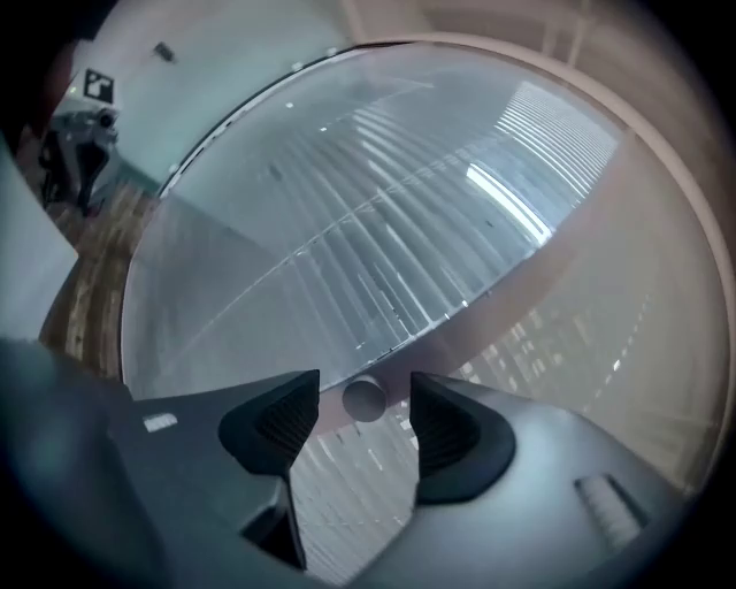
knob position in the image: x=365, y=400
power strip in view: NO
measured depth of point x=222, y=304 (mm): 225
